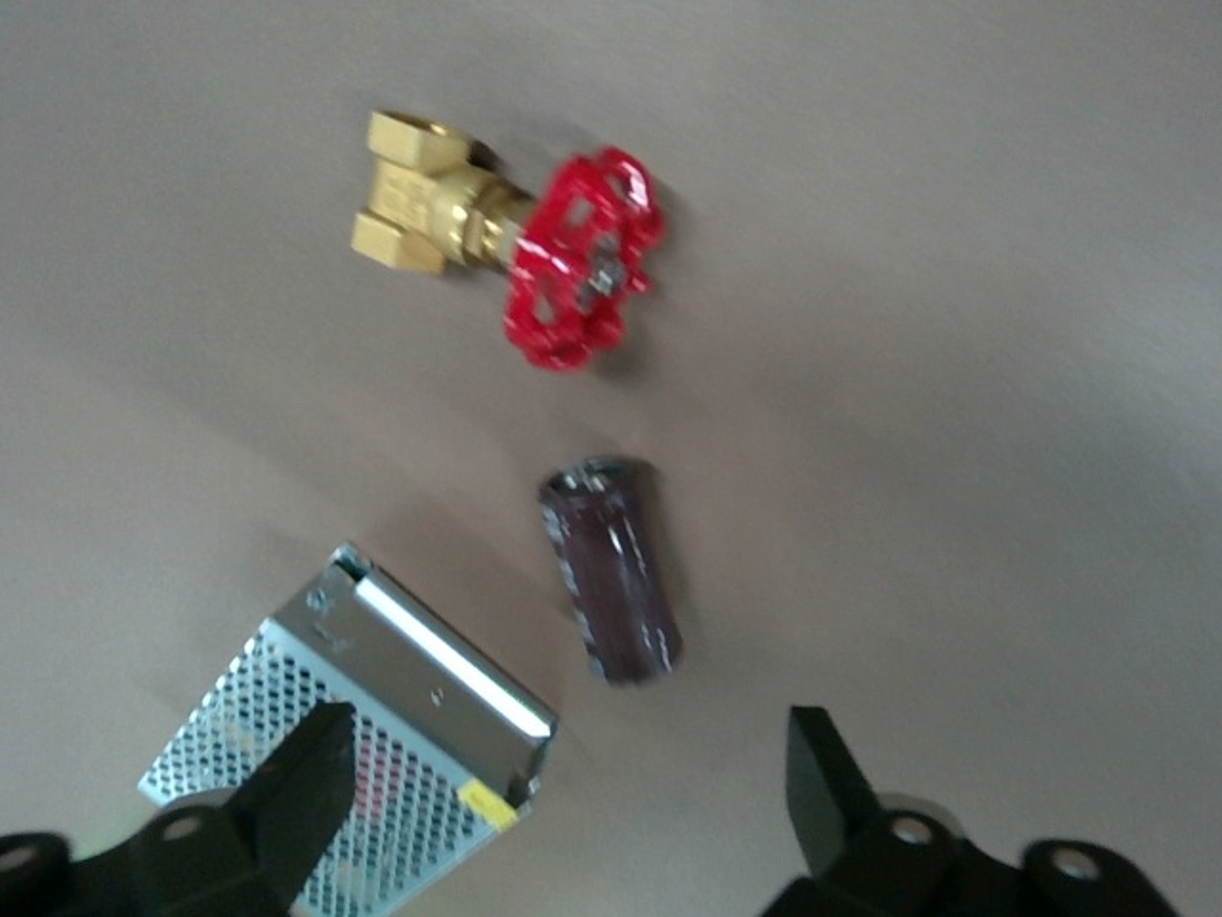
[request] With a dark bar growing down from the image's top, would the dark electrolytic capacitor at (592, 501) stay uncovered longer than the red valve handle at (587, 237)?
[reply] yes
[request] If a scanner read this picture from top to bottom, which of the red valve handle at (587, 237) or the dark electrolytic capacitor at (592, 501) would get scanned first?
[reply] the red valve handle
